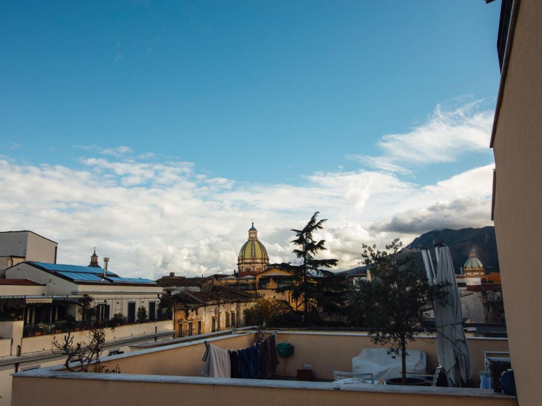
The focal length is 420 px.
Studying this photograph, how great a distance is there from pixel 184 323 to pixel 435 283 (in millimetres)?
23414

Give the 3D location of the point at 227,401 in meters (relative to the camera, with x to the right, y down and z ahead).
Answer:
(-0.56, 2.53, 5.36)

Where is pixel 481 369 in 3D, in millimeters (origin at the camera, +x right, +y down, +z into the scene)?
(4698, 3723, 9562)

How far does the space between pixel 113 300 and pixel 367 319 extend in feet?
67.9

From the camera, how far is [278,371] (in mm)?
11720

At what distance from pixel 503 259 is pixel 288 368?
8193 mm

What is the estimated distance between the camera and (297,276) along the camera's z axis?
98.9ft

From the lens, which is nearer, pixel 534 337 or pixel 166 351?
pixel 534 337

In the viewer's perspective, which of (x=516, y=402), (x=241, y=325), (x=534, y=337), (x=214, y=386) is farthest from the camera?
(x=241, y=325)

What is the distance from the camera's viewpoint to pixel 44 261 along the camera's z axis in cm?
3123

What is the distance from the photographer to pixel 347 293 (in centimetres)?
1023

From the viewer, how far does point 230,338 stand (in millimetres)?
10766

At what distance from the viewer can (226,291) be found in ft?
133

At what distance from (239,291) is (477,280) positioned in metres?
32.5

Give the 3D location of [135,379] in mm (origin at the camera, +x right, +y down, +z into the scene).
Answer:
(-1870, 2432, 5770)

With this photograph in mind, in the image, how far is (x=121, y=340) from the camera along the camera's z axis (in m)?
23.6

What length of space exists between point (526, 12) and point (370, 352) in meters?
9.36

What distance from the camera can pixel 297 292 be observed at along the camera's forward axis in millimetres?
29776

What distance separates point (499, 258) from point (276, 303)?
97.1ft

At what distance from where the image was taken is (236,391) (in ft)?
17.5

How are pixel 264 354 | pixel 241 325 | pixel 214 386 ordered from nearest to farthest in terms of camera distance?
pixel 214 386
pixel 264 354
pixel 241 325

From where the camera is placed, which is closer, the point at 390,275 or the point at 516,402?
the point at 516,402

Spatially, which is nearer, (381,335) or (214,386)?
(214,386)
